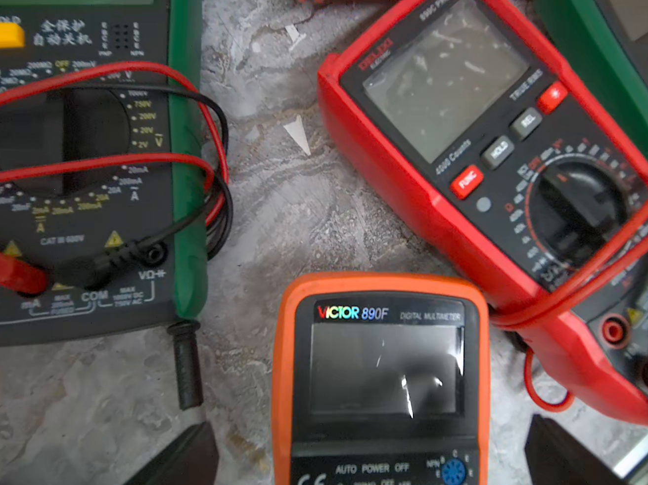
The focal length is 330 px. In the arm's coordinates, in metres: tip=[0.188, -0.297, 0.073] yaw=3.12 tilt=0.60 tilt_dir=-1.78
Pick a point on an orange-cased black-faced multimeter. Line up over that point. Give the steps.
Orange-cased black-faced multimeter: pixel (381, 346)
Going straight down, the gripper lands at: (368, 423)
Gap right in the picture ≈ 0.004 m
Gap up in the picture ≈ 0.022 m
Picture right, in the arm's axes = (cos(yaw), sin(yaw)) = (cos(3.12), sin(3.12)) = (-1.000, 0.022)
Picture up, in the arm's axes = (-sin(yaw), cos(yaw)) = (-0.022, -1.000)
Move = gap right × picture right + gap up × picture up = 0.004 × (-1.000, 0.022) + 0.022 × (-0.022, -1.000) = (-0.004, -0.022) m
Goal = tip + move = (0.188, -0.297) + (-0.004, -0.022) = (0.184, -0.319) m
Length of the move = √((-0.004)² + (-0.022)²) = 0.022 m
Already lined up (within 0.02 m)? 0.022 ≥ 0.02, so no
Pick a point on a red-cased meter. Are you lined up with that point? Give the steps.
Red-cased meter: pixel (463, 118)
Going straight down, the gripper lands at: (368, 423)
Gap right in the picture ≈ 0.034 m
Gap up in the picture ≈ 0.096 m
Picture right, in the arm's axes = (cos(yaw), sin(yaw)) = (cos(3.12), sin(3.12)) = (-1.000, 0.022)
Picture up, in the arm's axes = (-sin(yaw), cos(yaw)) = (-0.022, -1.000)
Move = gap right × picture right + gap up × picture up = 0.034 × (-1.000, 0.022) + 0.096 × (-0.022, -1.000) = (-0.036, -0.095) m
Goal = tip + move = (0.188, -0.297) + (-0.036, -0.095) = (0.152, -0.392) m
Length of the move = √((-0.036)² + (-0.095)²) = 0.102 m
Lined up (within 0.02 m)? 0.102 ≥ 0.02, so no
